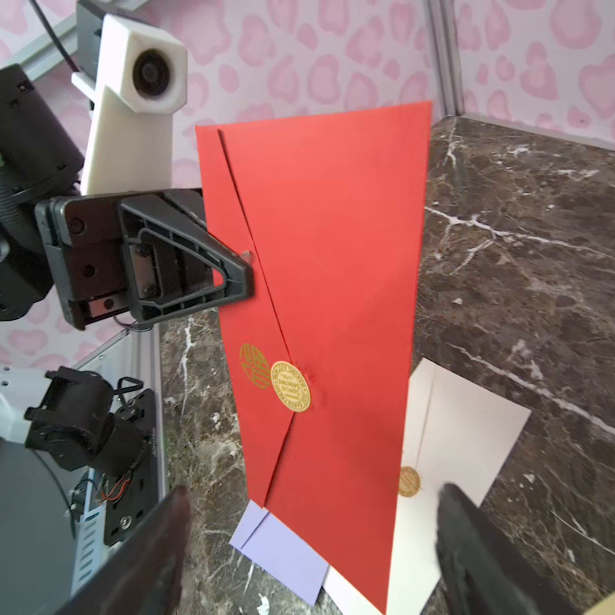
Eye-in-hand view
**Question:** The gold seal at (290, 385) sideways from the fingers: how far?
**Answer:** I'd say 0.011 m to the left.

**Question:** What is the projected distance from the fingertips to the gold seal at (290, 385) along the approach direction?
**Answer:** Around 0.069 m to go.

